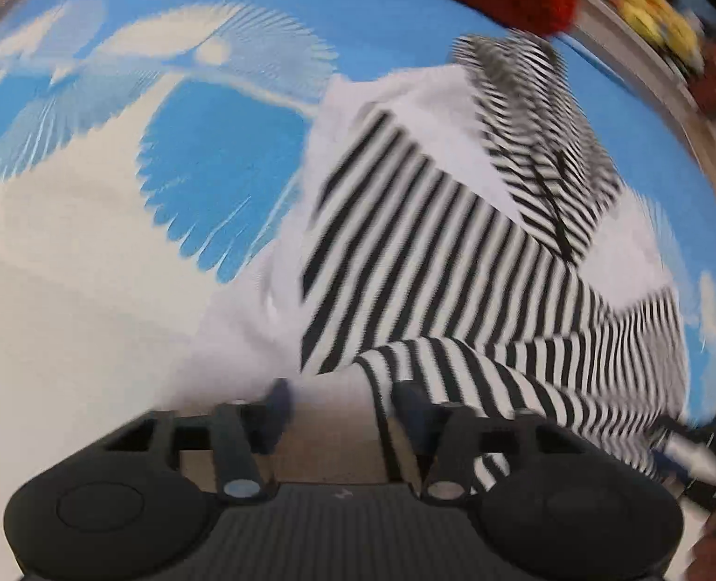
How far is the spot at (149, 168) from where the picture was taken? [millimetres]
around 194 millimetres
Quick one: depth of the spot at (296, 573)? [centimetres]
around 3.8 centimetres
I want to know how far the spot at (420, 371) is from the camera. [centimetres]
around 18.0 centimetres
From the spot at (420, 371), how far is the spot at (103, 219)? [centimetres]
around 21.5 centimetres
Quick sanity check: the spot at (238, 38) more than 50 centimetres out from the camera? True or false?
false
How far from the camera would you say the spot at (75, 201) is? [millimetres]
around 172 millimetres
